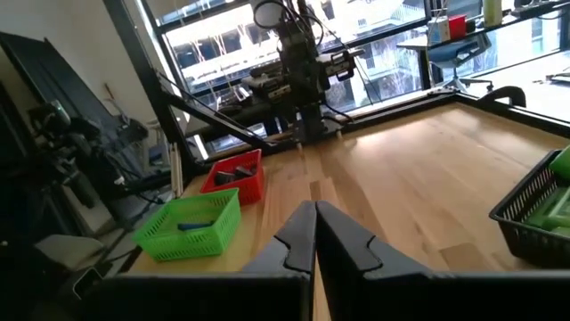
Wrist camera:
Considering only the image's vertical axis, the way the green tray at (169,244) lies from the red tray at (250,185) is down.
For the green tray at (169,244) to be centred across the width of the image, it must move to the right.
